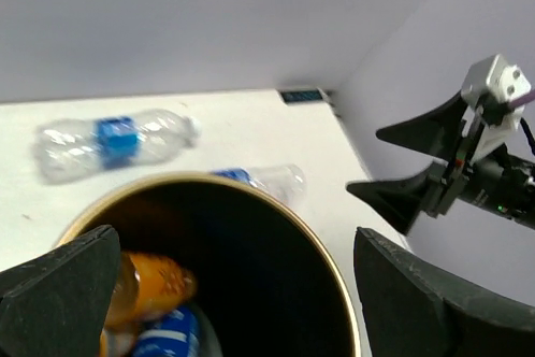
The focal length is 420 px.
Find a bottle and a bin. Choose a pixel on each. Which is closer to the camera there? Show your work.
Bottle: at (75, 150), depth ≈ 57.7 cm
Bin: at (273, 297), depth ≈ 38.4 cm
Depths: 38.4 < 57.7
Closer to the camera: bin
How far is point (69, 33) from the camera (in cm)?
50.2
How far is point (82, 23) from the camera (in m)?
0.497
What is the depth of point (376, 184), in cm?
42.2
